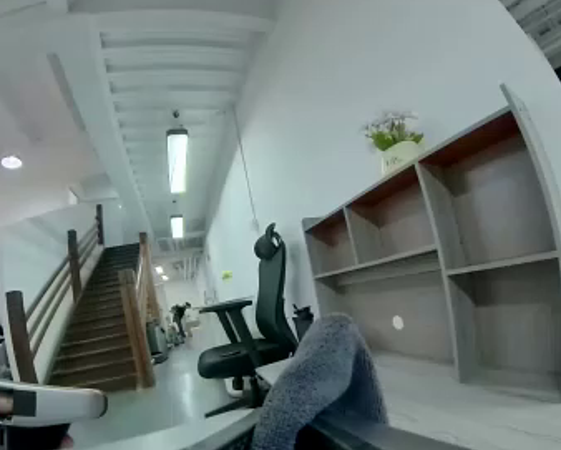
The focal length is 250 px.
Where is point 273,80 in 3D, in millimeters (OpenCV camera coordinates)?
(-51, -966, 1651)

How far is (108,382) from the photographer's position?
2.143 m

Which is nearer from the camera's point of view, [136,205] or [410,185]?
[410,185]

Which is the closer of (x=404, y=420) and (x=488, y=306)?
(x=404, y=420)

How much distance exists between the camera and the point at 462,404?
1.168ft

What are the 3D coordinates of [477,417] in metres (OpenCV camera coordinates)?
(0.370, 0.330, 0.298)

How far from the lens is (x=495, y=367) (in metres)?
0.447

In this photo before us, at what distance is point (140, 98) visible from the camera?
6.974ft

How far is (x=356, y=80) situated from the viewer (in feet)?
3.083

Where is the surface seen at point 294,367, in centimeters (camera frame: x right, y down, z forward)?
(0.5, 5.4, 8.6)

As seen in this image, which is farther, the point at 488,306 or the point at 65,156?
the point at 65,156

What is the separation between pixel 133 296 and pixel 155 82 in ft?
6.883

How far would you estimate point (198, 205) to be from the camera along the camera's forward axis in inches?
169.25

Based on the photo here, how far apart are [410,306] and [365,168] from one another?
0.526 meters

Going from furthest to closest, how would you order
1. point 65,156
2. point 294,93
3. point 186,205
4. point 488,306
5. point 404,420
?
point 186,205 → point 65,156 → point 294,93 → point 488,306 → point 404,420

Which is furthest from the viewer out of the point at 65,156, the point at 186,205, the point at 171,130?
the point at 186,205

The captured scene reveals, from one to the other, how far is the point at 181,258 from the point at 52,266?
7.332ft

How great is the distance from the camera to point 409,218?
29.80 inches

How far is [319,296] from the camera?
105.0 centimetres

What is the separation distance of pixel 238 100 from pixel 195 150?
93.3 cm

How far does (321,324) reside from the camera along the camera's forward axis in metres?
0.100

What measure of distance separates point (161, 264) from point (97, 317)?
151.7cm

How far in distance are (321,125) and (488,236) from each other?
0.885 m
